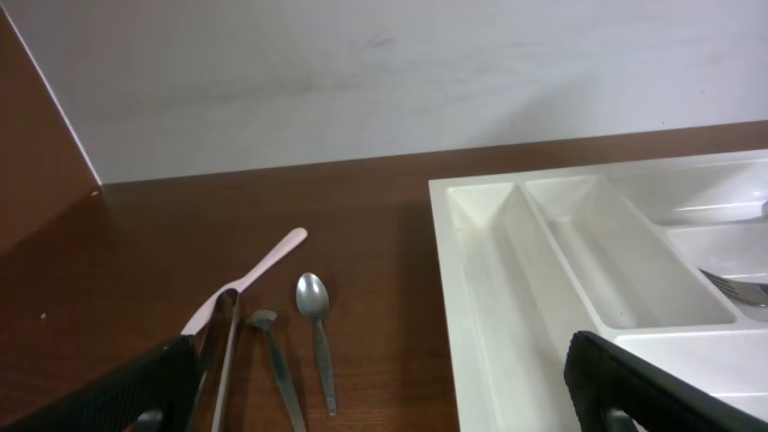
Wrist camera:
Prompt: Estimate the left/right move needed to align the gripper with the spoon at x=310, y=288.
[a] 6.4 centimetres to the right
[b] 6.4 centimetres to the left
Response: b

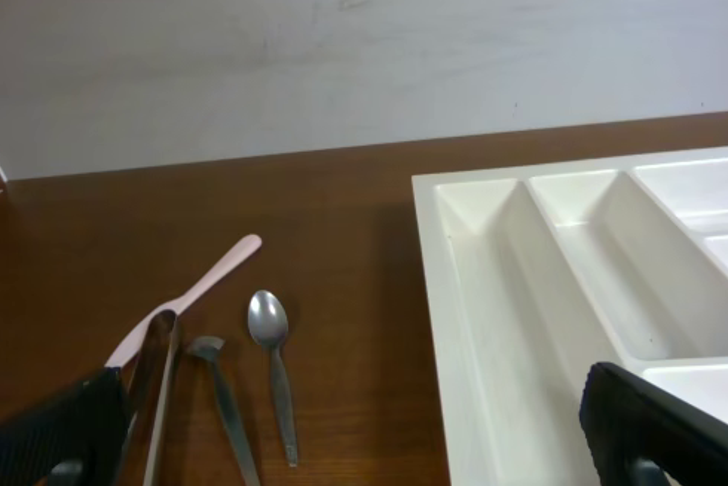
Prompt: Estimate the left/right move needed to align the gripper with the spoon at x=265, y=309.
[a] 6.4 centimetres to the right
[b] 6.4 centimetres to the left
Response: b

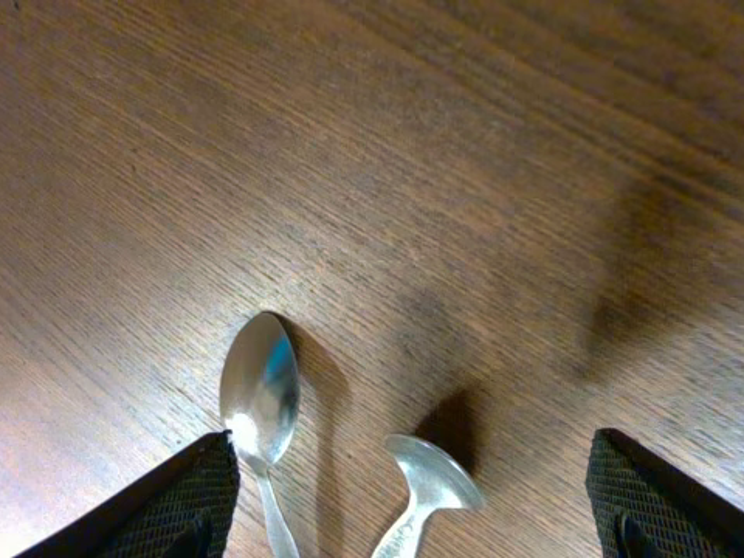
Prompt: Estimate the left/right move needed to align the gripper with the shiny steel spoon at x=258, y=388.
[a] 4.2 centimetres to the right
[b] 4.2 centimetres to the left
Response: b

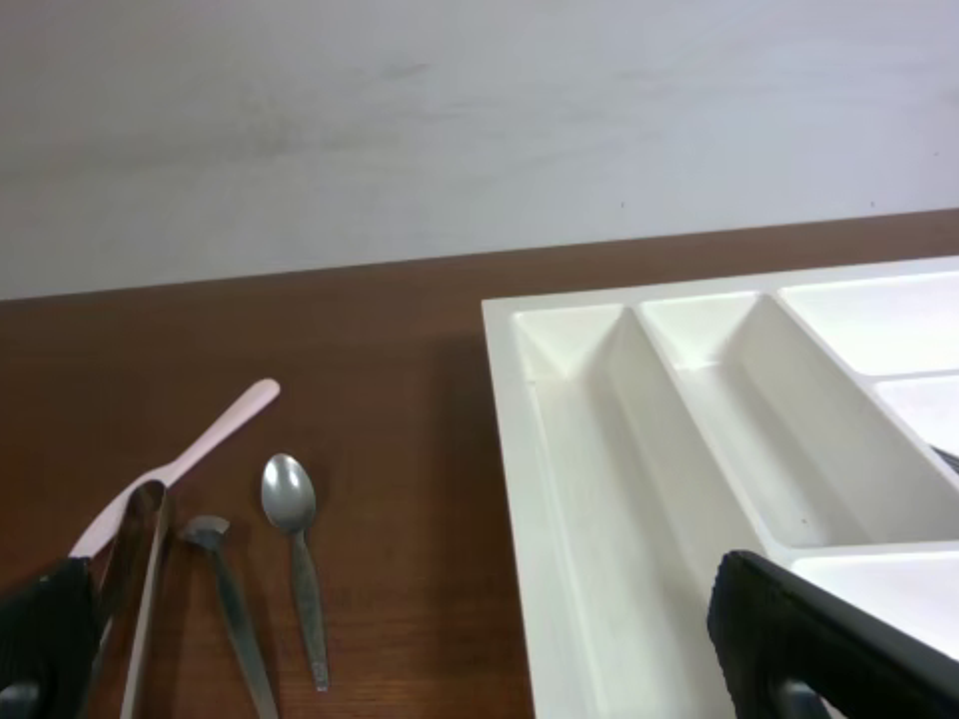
Prompt: Estimate the left/right move needed to align the gripper with the white tray at x=644, y=476.
[a] 12.4 centimetres to the left
[b] 12.4 centimetres to the right
Response: b

